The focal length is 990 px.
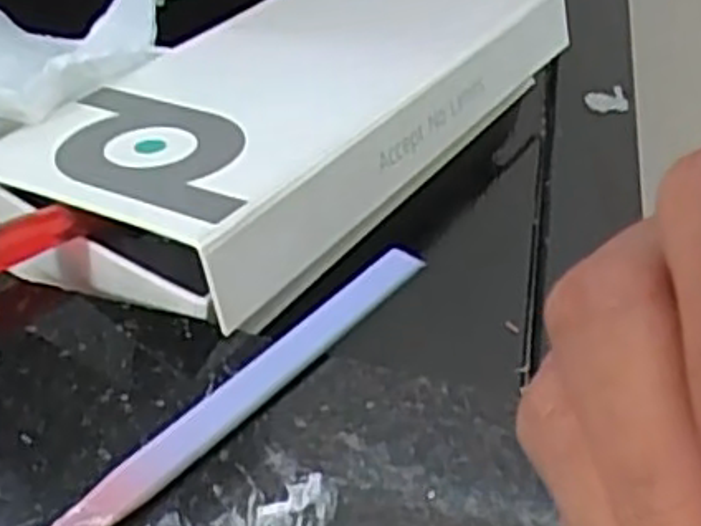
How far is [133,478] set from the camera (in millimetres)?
193

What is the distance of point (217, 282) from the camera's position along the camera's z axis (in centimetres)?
22.8

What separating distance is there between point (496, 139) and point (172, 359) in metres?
0.193

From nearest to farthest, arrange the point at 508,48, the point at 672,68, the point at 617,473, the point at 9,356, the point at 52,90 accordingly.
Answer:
the point at 617,473 < the point at 9,356 < the point at 52,90 < the point at 508,48 < the point at 672,68

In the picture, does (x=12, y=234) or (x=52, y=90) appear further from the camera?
(x=52, y=90)

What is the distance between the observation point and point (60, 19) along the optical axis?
408 millimetres

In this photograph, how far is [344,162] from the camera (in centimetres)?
26.3

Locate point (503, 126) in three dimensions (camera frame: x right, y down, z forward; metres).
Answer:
(0.058, -0.052, 0.383)

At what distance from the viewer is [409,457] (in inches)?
8.36

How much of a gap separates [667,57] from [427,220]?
63.1cm

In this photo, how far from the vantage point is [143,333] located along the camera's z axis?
231mm

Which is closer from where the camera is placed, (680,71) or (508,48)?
(508,48)

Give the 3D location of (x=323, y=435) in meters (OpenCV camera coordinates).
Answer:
(-0.006, 0.037, 0.213)

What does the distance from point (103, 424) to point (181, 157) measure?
8.2 cm

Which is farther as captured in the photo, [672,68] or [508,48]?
[672,68]

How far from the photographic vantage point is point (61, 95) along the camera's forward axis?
288mm

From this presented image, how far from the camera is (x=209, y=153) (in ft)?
0.862

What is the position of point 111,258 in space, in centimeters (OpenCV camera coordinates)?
(-6.0, -0.1, 24.6)

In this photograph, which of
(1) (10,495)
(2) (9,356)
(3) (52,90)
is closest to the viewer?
(1) (10,495)

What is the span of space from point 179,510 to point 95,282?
83 millimetres

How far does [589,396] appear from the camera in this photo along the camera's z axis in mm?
128

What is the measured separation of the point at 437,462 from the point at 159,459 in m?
0.059

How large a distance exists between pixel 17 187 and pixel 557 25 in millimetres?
211
